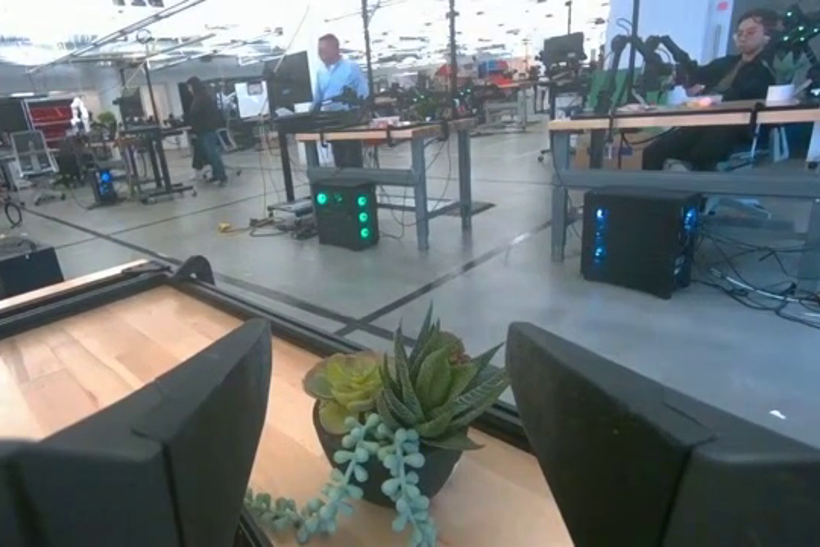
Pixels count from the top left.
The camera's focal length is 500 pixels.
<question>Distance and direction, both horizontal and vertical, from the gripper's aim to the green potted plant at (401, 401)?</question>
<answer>right 2.4 centimetres, down 11.7 centimetres</answer>
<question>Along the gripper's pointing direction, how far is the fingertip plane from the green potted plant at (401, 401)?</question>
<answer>approximately 14.8 centimetres</answer>
